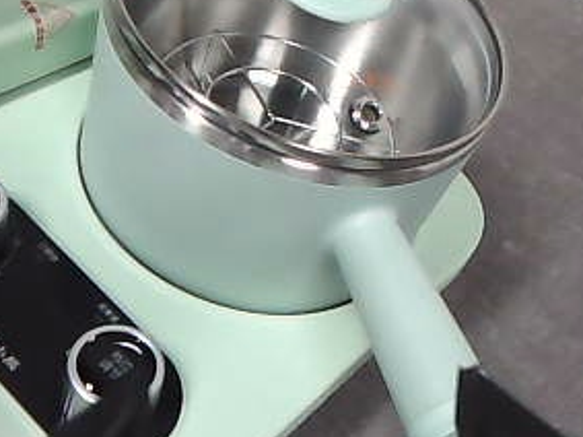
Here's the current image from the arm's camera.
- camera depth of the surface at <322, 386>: 35.7 cm
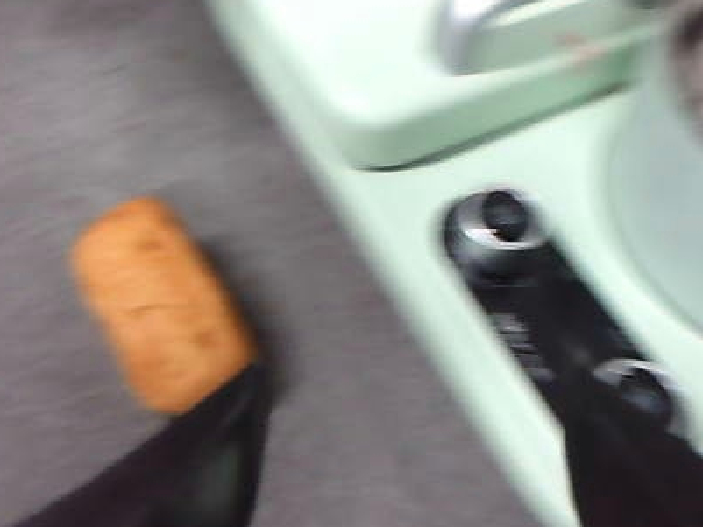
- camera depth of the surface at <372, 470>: 33.2 cm
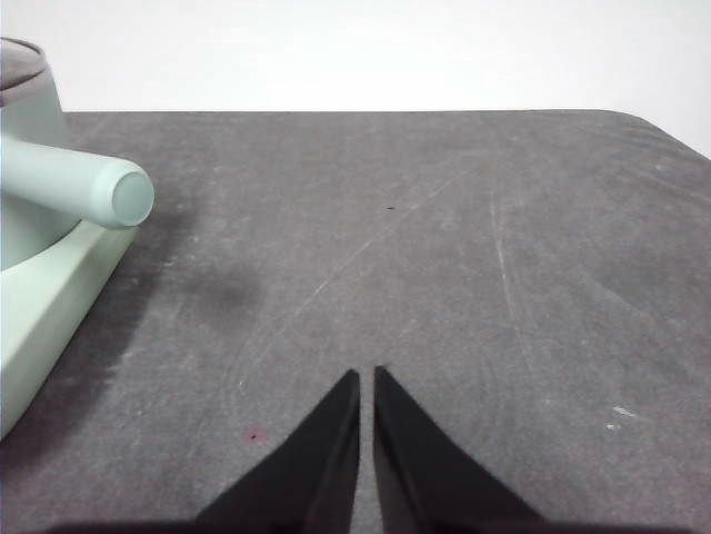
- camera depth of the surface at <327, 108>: 69.6 cm
